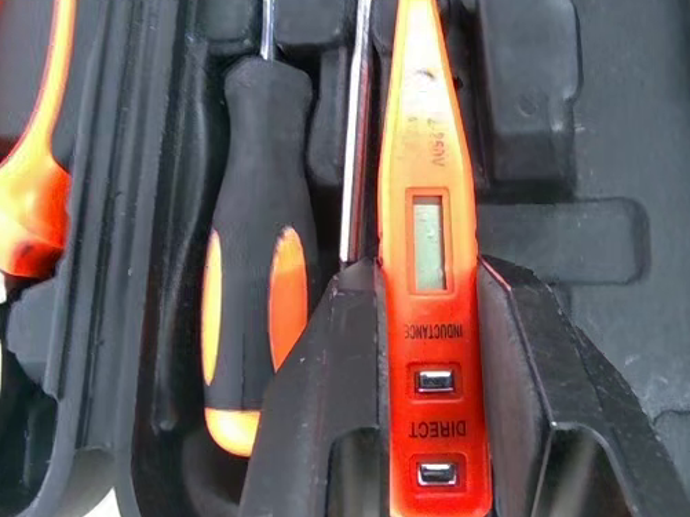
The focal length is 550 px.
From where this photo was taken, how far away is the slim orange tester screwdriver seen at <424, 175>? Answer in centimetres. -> Estimated at 9.5 cm.
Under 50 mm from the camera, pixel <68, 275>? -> No.
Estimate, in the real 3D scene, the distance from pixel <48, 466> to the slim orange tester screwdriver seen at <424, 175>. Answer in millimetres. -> approx 94 mm
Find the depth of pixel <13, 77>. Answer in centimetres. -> Looks like 14.0 cm.
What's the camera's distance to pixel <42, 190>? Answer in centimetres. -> It's roughly 12.4 cm from the lens.
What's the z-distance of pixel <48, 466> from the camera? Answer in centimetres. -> Approximately 11.3 cm.
